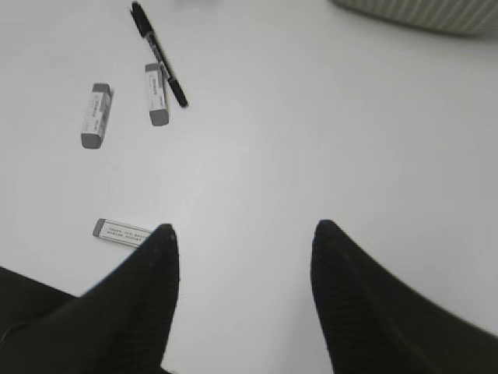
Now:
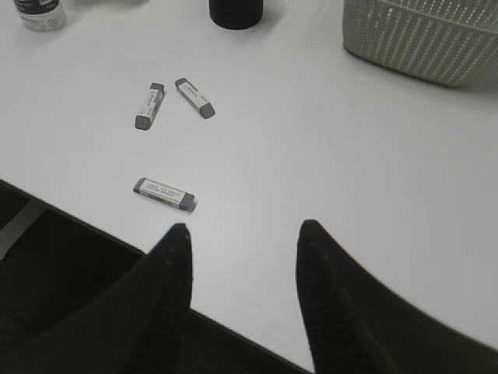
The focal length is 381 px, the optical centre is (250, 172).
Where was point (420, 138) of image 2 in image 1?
[429, 114]
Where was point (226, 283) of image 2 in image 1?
[218, 339]
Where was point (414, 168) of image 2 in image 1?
[424, 158]
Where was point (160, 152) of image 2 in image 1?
[118, 177]
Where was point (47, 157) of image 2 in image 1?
out of view
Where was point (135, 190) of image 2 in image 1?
[95, 235]
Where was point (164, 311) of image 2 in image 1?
on the gripper
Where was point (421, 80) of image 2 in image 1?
[427, 30]
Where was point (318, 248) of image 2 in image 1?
on the gripper
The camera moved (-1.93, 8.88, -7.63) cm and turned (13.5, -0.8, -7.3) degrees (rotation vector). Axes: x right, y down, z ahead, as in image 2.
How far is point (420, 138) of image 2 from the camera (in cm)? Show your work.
Same point in image 1: (429, 114)
Lens distortion: small
Without the rotation = (429, 114) rotated by (-13.5, 0.8, 7.3) degrees = (436, 228)
Parallax in y = 228 - 138 = 90 px
Pixels from centre = 228 - 172 = 56 px
Depth = (focal length · move down - pixels from centre · move ahead) / parallax = (381 · 8.88 - 56 · (-7.63)) / 90 = (3383.28 - (-427.28)) / 90 = 3810.56 / 90 = 42.3 cm
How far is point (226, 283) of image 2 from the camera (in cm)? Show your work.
Same point in image 1: (218, 339)
Lens distortion: small
Without the rotation = (218, 339) rotated by (-13.5, 0.8, 7.3) degrees = (189, 454)
Parallax in y = 454 - 283 = 171 px
Pixels from centre = 454 - 172 = 282 px
Depth = (focal length · move down - pixels from centre · move ahead) / parallax = (381 · 8.88 - 282 · (-7.63)) / 171 = (3383.28 - (-2151.66)) / 171 = 5534.94 / 171 = 32.4 cm
